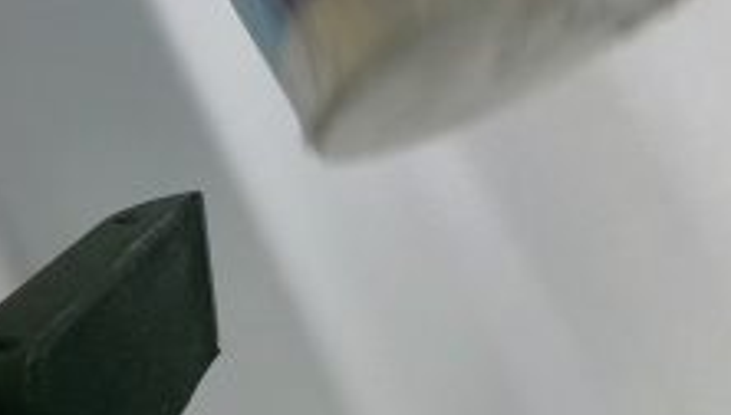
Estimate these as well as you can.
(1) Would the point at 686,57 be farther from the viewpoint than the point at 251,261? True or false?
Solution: True
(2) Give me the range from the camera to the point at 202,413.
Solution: 202 millimeters
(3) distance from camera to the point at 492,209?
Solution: 238 millimeters
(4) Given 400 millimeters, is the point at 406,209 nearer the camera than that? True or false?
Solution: True
